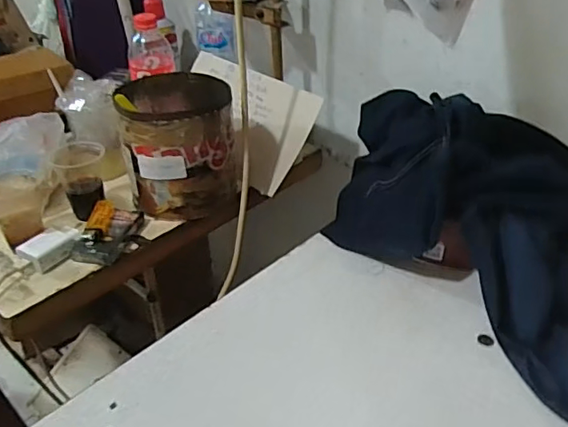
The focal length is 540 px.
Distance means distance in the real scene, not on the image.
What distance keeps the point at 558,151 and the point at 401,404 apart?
1.165ft

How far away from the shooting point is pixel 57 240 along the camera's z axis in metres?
0.67

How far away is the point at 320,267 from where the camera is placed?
2.050 feet

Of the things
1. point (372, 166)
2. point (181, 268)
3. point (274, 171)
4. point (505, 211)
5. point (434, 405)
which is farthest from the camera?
point (181, 268)

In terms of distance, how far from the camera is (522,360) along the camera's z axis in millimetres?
495

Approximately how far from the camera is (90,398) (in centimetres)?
47.7

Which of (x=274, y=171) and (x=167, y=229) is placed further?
(x=274, y=171)

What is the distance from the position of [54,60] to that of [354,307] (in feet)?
2.33

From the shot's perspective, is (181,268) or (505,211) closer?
(505,211)

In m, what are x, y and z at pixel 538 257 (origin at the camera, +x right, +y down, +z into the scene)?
(0.246, 0.042, 0.514)

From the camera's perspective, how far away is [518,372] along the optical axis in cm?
49.1

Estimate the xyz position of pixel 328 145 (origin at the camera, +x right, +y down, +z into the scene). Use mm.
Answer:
(76, -117, 916)

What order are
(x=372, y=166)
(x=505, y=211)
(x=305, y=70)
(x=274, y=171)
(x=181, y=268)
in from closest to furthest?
(x=505, y=211), (x=372, y=166), (x=274, y=171), (x=305, y=70), (x=181, y=268)

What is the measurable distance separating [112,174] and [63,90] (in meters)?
0.14

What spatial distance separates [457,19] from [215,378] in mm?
395

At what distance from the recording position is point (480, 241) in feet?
1.76

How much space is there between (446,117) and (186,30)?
0.64 metres

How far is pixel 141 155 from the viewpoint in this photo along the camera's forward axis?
2.236 ft

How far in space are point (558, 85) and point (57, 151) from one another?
659 mm

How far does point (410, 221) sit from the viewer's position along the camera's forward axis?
1.988 feet

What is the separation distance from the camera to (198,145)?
0.68 meters

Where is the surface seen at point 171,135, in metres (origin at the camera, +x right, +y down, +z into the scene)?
(-0.138, -0.096, 0.660)

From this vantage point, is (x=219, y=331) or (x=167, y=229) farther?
(x=167, y=229)
